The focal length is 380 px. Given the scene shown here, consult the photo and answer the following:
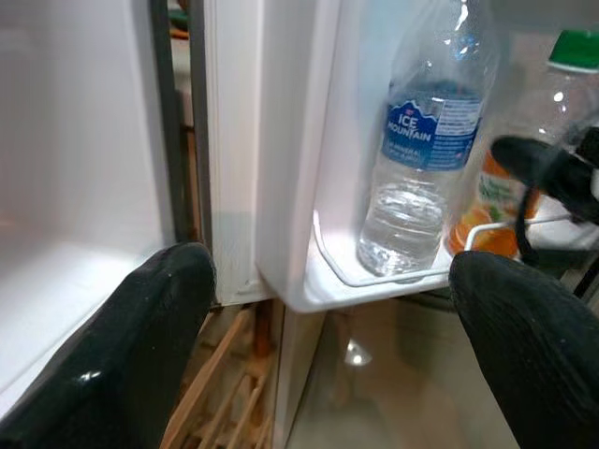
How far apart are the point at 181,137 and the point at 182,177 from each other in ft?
0.103

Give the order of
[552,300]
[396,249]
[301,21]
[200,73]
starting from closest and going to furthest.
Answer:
[552,300] < [301,21] < [200,73] < [396,249]

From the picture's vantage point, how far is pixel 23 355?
26.3 cm

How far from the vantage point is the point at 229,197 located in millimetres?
274

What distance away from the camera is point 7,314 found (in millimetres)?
288

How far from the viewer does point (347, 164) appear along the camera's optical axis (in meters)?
0.281

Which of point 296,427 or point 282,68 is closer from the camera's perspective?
point 282,68

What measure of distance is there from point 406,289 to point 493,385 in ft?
0.754

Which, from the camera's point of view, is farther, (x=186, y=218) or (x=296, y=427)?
(x=296, y=427)

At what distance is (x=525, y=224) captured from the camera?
287 mm

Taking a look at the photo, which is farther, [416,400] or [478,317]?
[416,400]

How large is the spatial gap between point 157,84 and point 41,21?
80 millimetres

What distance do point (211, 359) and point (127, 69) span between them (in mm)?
224

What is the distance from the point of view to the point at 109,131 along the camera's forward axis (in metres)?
0.271

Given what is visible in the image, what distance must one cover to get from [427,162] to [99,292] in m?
0.276

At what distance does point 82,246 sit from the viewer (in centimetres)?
34.4

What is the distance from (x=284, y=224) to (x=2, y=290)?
0.242 metres

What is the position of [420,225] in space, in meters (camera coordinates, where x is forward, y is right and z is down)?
(0.283, 0.088, 0.001)

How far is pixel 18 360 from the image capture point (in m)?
0.259

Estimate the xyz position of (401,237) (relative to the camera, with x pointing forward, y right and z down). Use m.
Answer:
(0.289, 0.075, 0.009)

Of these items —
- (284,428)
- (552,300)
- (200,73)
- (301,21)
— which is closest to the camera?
(552,300)

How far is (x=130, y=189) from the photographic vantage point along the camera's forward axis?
297 millimetres

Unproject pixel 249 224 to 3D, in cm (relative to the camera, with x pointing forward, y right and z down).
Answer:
(28.4, -4.0, 0.0)
